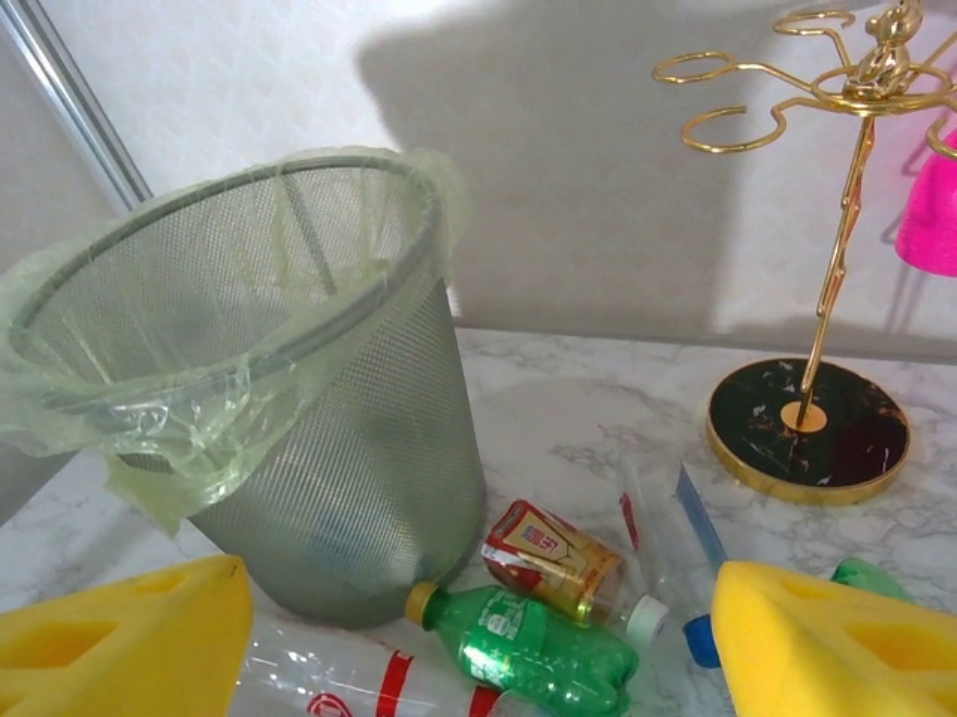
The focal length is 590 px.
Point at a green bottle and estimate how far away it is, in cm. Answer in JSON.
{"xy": [506, 638], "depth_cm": 37.1}
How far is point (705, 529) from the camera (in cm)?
42.4
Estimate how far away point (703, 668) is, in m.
0.390
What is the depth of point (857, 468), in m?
0.456
